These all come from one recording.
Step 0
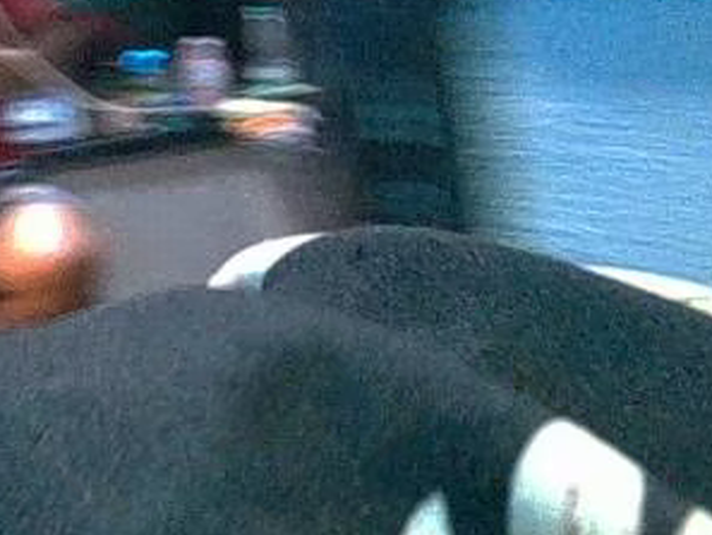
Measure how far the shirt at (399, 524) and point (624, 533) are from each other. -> 1.5 cm or so.
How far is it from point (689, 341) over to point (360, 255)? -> That's roughly 3.0 cm.
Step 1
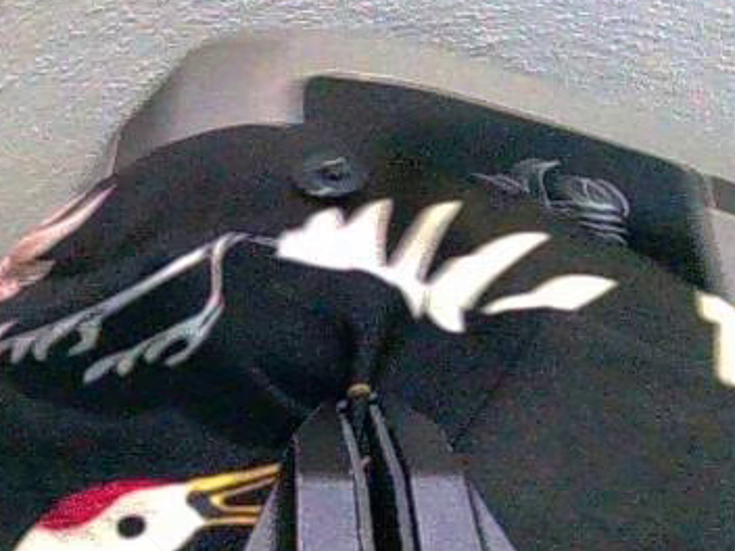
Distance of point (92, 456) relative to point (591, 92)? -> My estimate is 33.7 cm.
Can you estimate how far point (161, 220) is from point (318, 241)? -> Straight line: 2.9 cm.
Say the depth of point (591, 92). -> That's 40.3 cm.
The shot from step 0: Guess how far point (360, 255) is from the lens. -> The camera is 9.7 cm from point (360, 255).
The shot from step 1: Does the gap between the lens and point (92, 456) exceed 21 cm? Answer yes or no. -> No.
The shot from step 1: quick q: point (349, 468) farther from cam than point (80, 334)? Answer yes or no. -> No.
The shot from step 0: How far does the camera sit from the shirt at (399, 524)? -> 7.0 cm or so.
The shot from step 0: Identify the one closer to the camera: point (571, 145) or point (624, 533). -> That would be point (624, 533).
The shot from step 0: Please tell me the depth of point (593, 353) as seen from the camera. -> Close to 8.5 cm.
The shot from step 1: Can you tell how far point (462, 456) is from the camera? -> It's 11.8 cm away.
